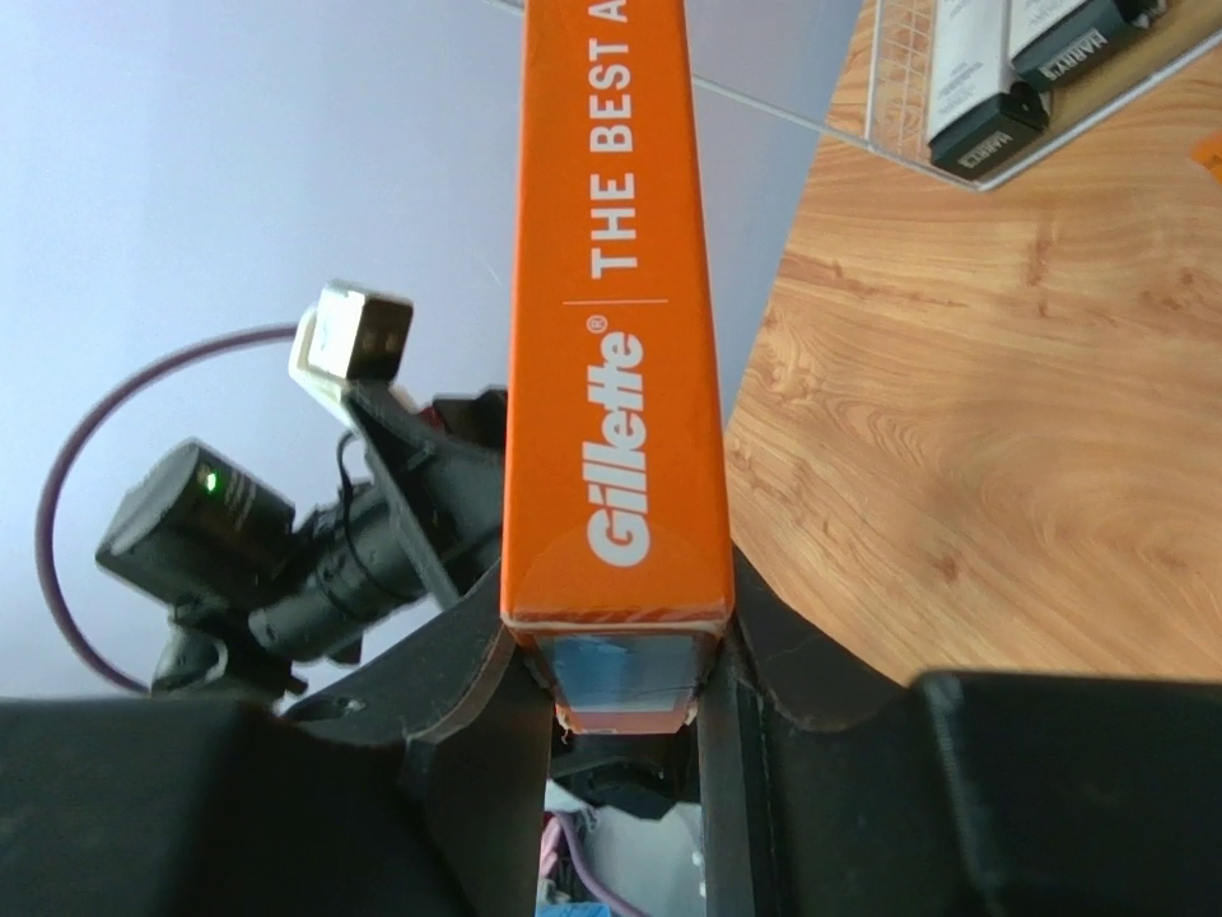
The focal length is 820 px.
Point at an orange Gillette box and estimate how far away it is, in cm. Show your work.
Location: (616, 543)
Endpoints: (511, 366), (716, 366)
Apparent size = 716 - 511 = 205 px
True size ≈ 2.5 cm
Depth = focal length × true size / apparent size = 820 × 2.5 / 205 = 10.0 cm
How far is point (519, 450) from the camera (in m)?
0.098
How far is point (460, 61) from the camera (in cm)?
68.5
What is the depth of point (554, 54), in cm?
12.4
